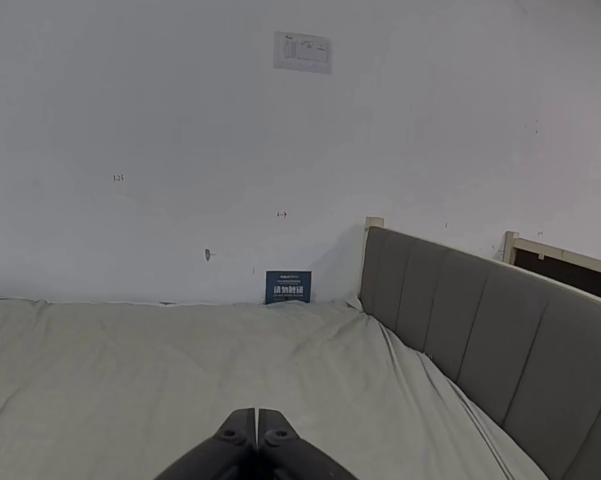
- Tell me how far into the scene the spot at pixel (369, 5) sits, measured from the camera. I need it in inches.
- 45.9 inches
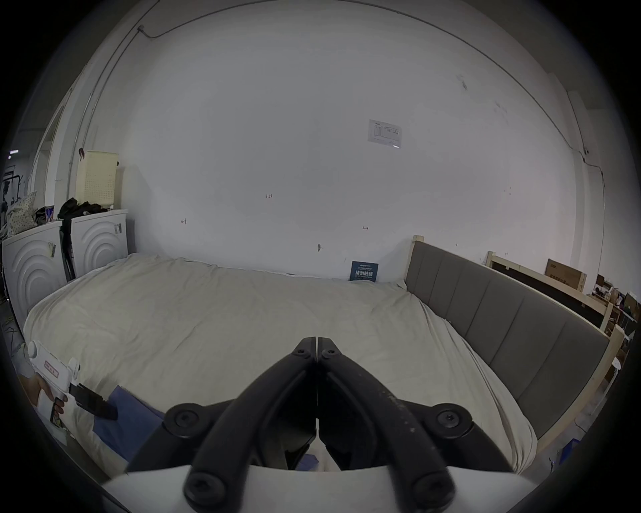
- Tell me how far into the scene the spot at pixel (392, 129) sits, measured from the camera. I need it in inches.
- 39.2 inches
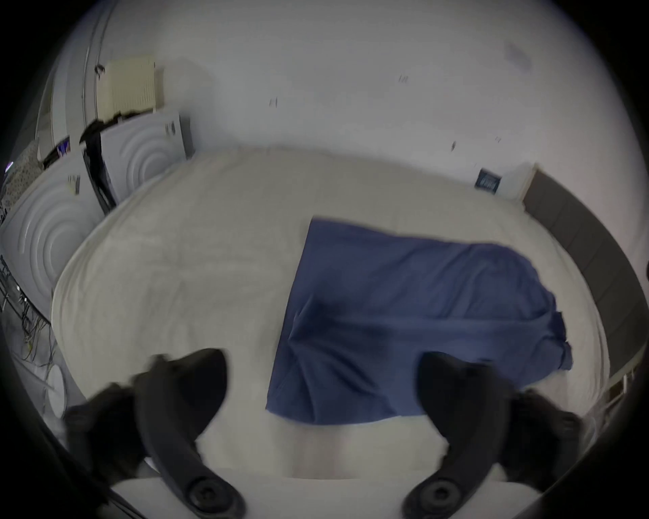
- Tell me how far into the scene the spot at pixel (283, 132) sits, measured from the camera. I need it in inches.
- 35.2 inches
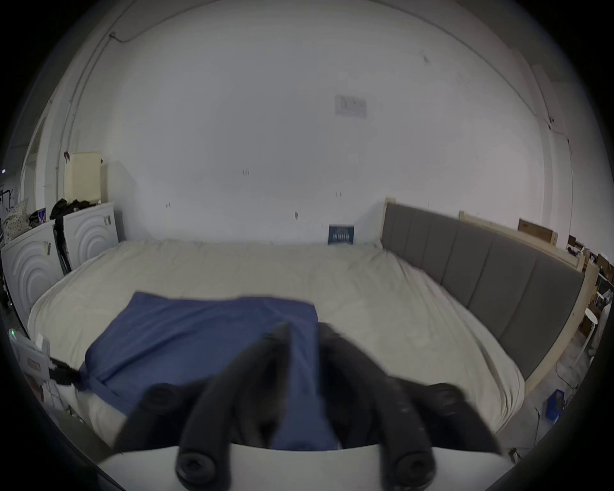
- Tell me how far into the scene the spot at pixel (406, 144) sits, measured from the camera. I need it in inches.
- 41.7 inches
